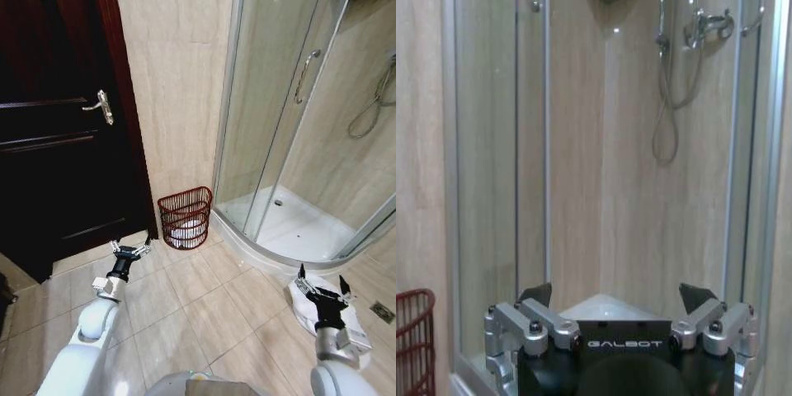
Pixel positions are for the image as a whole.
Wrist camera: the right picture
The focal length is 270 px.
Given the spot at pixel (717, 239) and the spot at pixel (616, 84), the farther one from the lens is the spot at pixel (616, 84).
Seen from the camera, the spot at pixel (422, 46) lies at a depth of 0.85 m.
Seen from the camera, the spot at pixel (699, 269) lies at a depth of 1.20 m.
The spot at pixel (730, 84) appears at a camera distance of 1.06 m.
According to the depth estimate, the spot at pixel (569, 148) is 1.36 m from the camera.
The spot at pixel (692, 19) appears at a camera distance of 1.20 m.
